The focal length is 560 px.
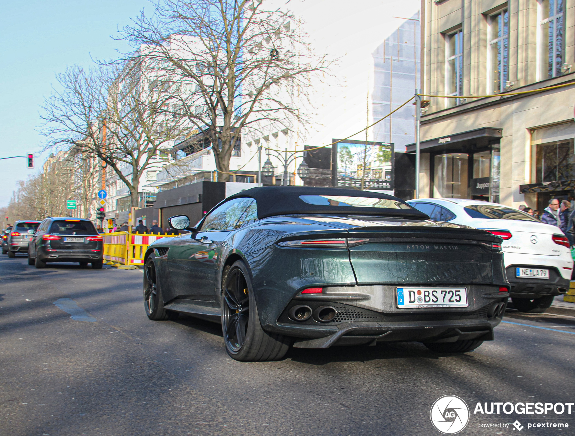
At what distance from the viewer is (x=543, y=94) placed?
17984 millimetres

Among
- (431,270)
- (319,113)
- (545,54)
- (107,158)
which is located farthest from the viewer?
(319,113)

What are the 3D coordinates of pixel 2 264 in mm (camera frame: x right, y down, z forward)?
(-9856, 1622, 19375)

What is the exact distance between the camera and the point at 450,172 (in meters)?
23.7

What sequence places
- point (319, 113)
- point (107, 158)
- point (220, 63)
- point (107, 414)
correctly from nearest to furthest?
point (107, 414), point (220, 63), point (107, 158), point (319, 113)

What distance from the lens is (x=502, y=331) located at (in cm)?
600

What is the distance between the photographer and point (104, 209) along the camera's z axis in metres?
34.4

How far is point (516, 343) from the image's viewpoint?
208 inches

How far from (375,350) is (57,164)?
73799mm

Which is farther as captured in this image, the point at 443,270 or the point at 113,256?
the point at 113,256

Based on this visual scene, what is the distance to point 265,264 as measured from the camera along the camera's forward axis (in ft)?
12.8

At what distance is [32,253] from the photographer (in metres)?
18.7

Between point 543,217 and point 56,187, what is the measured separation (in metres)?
75.5

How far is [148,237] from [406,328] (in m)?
15.2

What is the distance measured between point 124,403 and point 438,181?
2246 cm

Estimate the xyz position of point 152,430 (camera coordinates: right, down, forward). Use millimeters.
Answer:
(-683, 1081, 2842)

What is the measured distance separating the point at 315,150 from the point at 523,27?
20365mm

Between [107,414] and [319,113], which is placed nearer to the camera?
[107,414]

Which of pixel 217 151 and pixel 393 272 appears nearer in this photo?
pixel 393 272

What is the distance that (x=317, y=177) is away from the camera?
3709cm

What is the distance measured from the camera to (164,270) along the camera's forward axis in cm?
621

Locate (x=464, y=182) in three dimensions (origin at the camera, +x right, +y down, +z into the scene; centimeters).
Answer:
(727, -146, 2297)

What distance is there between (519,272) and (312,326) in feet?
15.0
